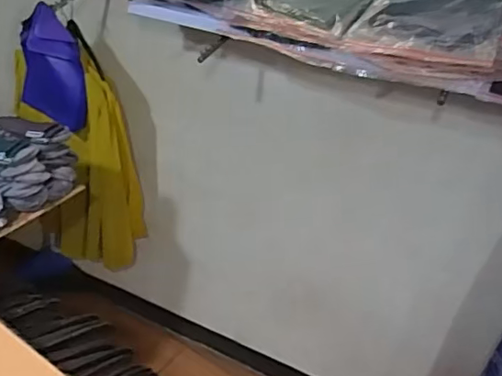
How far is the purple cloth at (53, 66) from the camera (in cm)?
156.2
